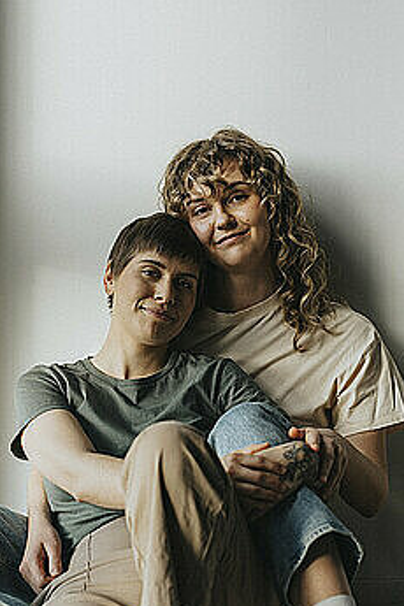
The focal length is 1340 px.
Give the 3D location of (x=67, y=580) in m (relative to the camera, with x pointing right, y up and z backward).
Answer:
(-0.20, -0.42, -2.01)

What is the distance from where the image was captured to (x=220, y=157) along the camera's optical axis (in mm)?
2435

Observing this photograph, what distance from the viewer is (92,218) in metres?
2.58

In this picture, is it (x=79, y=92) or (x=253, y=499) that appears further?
(x=79, y=92)

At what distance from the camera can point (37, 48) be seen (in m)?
2.58

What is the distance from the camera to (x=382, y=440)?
95.5 inches

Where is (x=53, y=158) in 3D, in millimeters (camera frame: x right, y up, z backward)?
(-285, 277, -2586)

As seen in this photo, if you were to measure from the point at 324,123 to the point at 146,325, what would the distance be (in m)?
0.61

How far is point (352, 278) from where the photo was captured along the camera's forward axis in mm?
2598

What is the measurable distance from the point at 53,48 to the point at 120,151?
235 millimetres

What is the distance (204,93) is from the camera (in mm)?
2568

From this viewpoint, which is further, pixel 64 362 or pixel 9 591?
pixel 64 362

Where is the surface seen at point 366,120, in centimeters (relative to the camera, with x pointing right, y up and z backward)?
(31, 35, -256)

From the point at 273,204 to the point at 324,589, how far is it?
79 centimetres

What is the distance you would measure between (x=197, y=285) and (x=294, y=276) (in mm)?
259

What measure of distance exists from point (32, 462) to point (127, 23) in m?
0.89

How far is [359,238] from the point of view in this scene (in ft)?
8.49

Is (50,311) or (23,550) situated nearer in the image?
(23,550)

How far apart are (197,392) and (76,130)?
2.06 feet

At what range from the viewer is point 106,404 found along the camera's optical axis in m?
2.24

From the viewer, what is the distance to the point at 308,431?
82.0 inches
